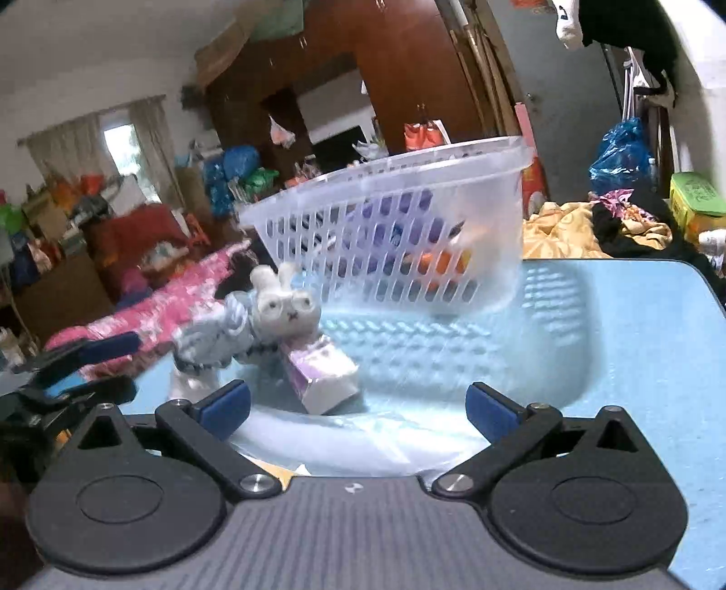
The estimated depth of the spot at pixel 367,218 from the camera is 0.3 m.
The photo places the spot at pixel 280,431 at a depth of 0.2 m.
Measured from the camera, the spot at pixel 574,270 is 0.3 m away.
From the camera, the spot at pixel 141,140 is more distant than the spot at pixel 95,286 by 0.6 m.
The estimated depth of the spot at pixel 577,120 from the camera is 1.8 m.
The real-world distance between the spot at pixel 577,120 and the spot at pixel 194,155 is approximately 3.6 m.
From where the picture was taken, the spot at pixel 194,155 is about 3.1 m away.
